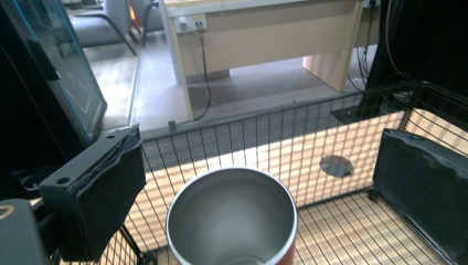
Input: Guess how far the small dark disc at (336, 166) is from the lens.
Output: 37.3 centimetres.
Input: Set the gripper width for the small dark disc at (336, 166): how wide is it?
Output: 4.9 centimetres.
